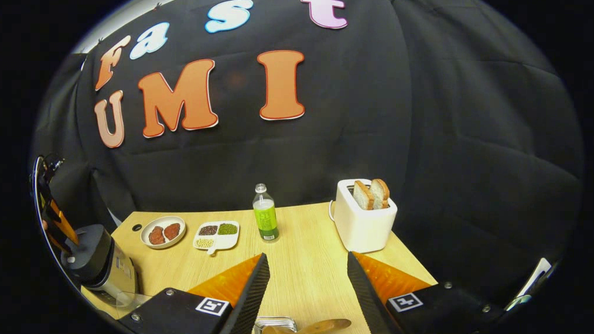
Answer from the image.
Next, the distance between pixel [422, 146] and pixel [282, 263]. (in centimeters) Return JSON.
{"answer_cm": 75.8}
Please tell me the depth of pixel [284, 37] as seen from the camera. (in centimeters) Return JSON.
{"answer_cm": 56.9}
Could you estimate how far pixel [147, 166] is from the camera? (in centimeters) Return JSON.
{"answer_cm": 67.6}
